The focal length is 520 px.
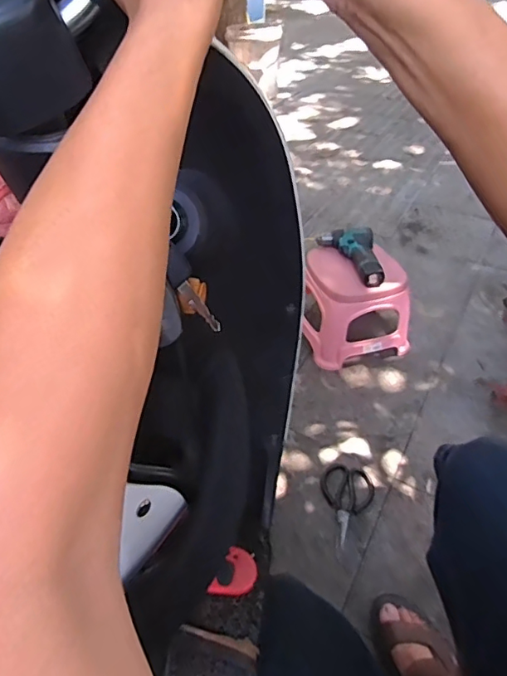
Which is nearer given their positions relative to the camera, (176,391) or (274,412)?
(176,391)

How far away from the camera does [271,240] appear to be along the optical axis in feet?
1.68

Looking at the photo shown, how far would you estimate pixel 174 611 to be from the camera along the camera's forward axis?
2.111 ft

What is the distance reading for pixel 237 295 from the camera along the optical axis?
0.57 metres

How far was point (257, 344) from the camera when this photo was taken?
63.6cm

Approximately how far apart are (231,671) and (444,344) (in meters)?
1.00

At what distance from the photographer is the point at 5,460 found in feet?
0.52

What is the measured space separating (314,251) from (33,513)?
1.19m

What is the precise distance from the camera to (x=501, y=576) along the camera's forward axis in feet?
1.79

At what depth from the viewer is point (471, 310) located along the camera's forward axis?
4.968 ft

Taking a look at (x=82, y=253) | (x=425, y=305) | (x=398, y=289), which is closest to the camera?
(x=82, y=253)

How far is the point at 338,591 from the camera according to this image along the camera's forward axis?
955mm

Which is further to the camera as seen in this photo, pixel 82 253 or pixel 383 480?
pixel 383 480

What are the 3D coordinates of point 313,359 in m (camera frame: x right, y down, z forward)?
(0.147, 0.048, 1.319)

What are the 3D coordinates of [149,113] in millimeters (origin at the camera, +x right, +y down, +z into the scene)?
(-44, -96, 210)

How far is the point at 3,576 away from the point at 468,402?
4.042 ft

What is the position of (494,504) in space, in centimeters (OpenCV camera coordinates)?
(24.6, 16.7, 57.0)

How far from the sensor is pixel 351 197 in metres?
1.96

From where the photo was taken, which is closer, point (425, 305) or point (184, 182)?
point (184, 182)

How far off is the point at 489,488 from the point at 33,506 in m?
0.53

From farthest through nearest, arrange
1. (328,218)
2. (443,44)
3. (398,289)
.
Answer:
(328,218) → (398,289) → (443,44)

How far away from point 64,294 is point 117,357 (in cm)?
2.9
